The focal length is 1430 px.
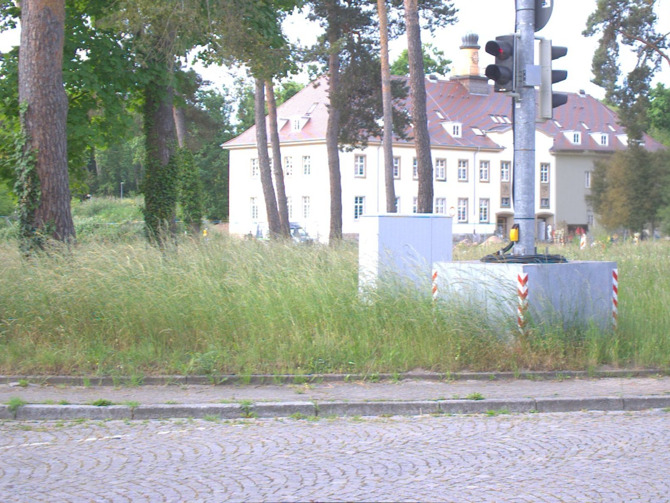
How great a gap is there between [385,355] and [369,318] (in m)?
0.56

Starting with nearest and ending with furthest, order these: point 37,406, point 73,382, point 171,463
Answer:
point 171,463
point 37,406
point 73,382

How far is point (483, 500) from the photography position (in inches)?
321

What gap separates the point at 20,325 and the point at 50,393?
1.23 meters

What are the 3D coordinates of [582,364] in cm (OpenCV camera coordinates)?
(247, 112, 1435)

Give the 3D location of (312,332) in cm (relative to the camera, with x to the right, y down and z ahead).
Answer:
(-23, 82, 1466)

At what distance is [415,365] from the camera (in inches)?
554

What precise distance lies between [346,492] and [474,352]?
19.6ft

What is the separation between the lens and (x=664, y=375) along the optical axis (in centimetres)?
1434

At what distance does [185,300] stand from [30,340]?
5.21ft

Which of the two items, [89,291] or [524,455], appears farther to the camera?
[89,291]

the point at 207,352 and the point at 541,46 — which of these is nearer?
the point at 207,352

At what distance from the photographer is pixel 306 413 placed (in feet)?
40.6

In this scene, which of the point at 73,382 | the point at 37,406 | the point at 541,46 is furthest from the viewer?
the point at 541,46

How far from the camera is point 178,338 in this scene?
14.2 m

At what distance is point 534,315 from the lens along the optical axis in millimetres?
14411

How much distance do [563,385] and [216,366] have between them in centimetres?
337

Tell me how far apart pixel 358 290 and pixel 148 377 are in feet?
9.02

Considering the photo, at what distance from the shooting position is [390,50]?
62.8 m

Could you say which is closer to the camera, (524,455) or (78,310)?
(524,455)

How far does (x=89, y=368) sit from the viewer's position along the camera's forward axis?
1374 cm

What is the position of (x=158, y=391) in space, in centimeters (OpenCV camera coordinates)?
(-165, 130, 1343)

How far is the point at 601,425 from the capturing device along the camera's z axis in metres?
11.7
